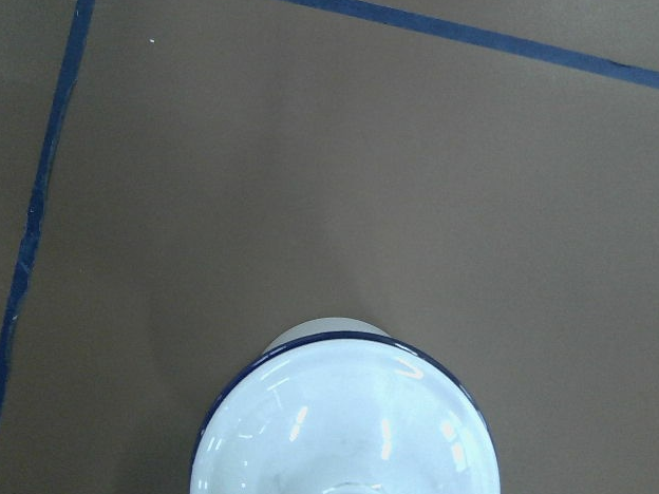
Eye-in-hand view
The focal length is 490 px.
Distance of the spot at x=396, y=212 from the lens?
~27.4 cm
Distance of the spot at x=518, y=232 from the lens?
~27.5 cm
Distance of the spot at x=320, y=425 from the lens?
~16.1 cm
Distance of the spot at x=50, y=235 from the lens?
~26.8 cm
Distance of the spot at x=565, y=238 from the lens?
~27.6 cm
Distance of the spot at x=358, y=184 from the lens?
~27.3 cm
